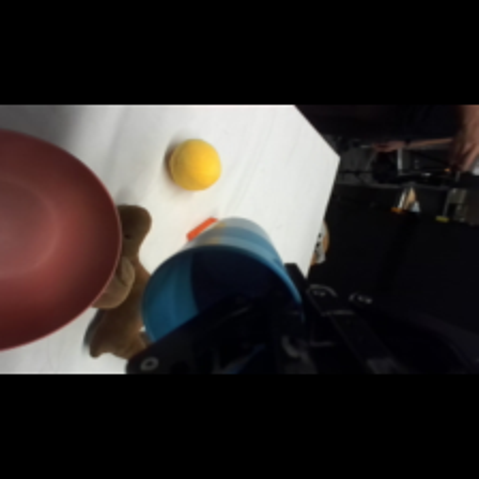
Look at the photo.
Roughly how far is the pink bowl at x=60, y=236 from the yellow ball at x=195, y=165 in the actual scene? Report lengths in centimetres. A rough figure will do. Tell me briefly. -> About 17cm, straight-line.
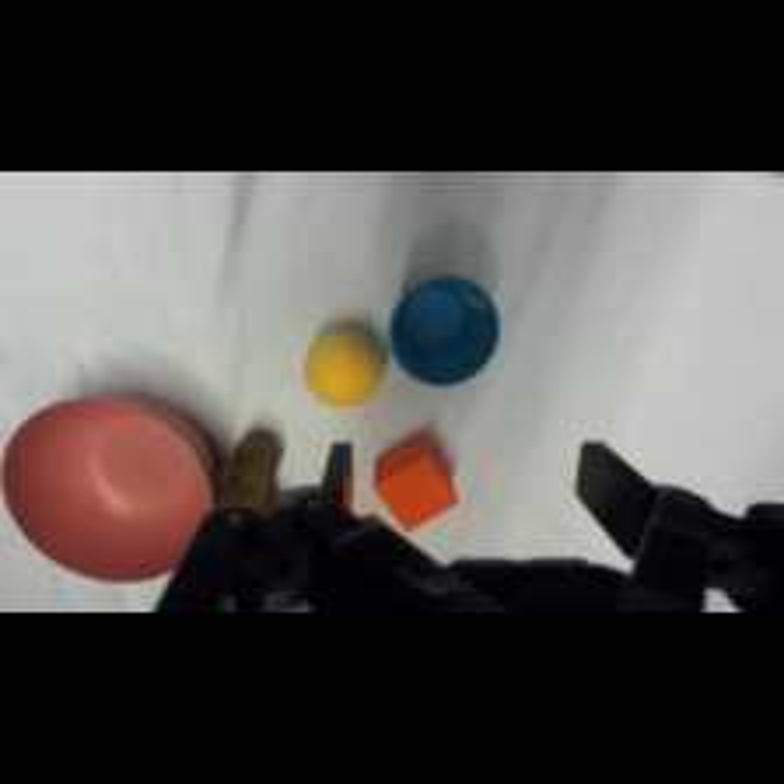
Roughly how far is the blue cup at x=446, y=330 from the pink bowl at x=113, y=491 in the actual scene? Report lengths in centimetres. A rough figure will do. Tell me briefly. -> About 36cm, straight-line.
